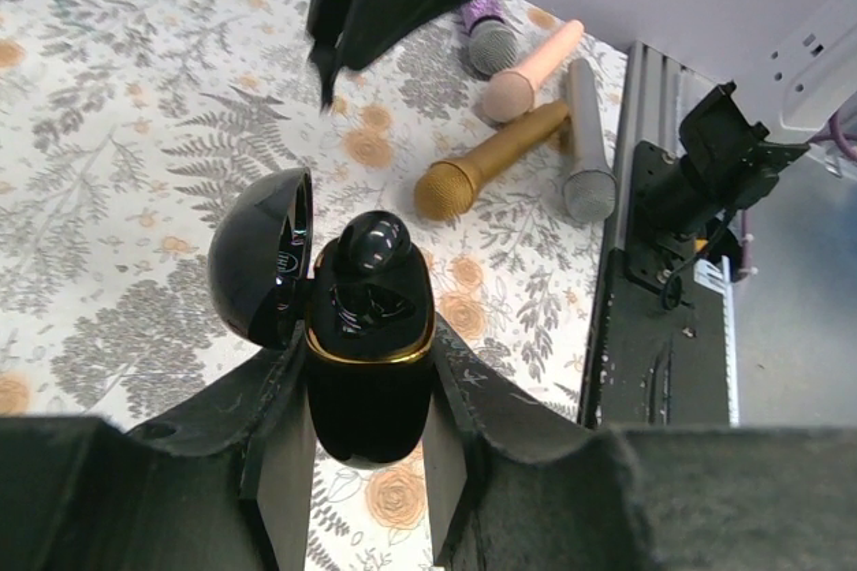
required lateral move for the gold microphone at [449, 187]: right
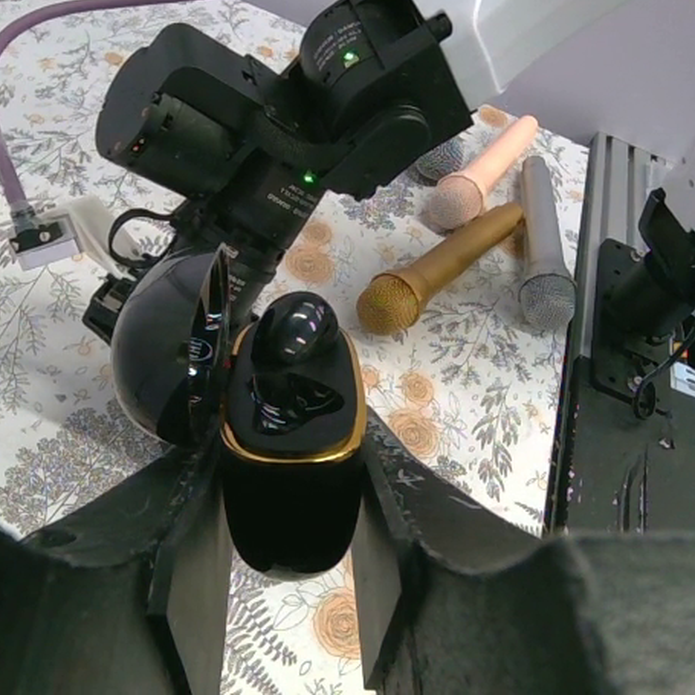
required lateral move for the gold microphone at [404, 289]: right
